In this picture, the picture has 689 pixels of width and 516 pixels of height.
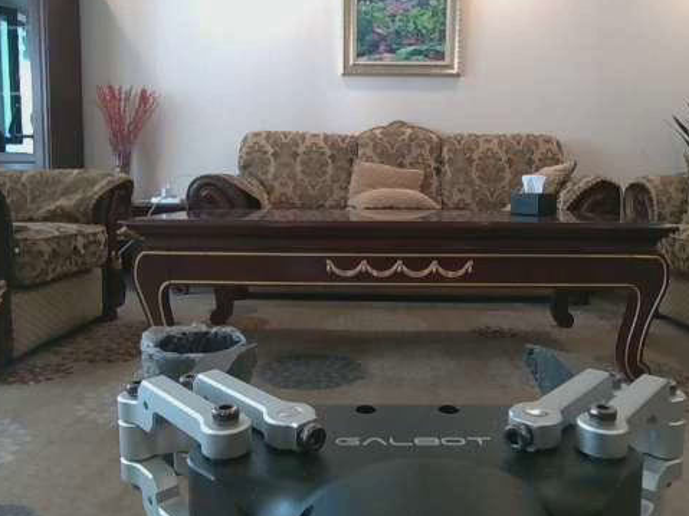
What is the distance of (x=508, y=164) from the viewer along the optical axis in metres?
3.48

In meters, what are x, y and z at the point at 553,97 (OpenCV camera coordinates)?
(1.423, -1.100, 3.729)

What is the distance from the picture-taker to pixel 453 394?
1.70 metres

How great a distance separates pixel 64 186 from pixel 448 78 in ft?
8.17

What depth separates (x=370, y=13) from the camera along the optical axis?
372.6 cm

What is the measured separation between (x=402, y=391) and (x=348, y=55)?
8.912ft

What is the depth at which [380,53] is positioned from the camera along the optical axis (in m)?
3.76

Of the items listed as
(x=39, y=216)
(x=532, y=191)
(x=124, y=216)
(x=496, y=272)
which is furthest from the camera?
(x=124, y=216)

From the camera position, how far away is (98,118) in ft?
12.93

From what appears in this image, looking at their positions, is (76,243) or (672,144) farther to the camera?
(672,144)

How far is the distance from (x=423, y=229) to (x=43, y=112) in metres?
2.90

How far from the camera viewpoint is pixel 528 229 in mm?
1711

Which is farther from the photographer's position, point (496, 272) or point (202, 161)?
point (202, 161)

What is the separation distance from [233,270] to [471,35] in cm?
274.6

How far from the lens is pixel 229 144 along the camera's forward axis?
3.91 metres

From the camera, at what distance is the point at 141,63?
3.88 m

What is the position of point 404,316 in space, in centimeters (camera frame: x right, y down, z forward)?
(28.7, 27.6, 267.4)

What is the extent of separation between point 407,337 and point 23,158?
282.1cm

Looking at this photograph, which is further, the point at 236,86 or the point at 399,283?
the point at 236,86

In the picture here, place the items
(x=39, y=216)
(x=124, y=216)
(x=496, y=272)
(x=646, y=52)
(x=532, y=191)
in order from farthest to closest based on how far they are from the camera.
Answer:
(x=646, y=52)
(x=124, y=216)
(x=39, y=216)
(x=532, y=191)
(x=496, y=272)

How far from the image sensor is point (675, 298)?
7.848 feet

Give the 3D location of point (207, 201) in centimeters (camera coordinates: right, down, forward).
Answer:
(-72.6, -30.2, 302.4)

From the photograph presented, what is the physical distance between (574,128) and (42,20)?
3505mm
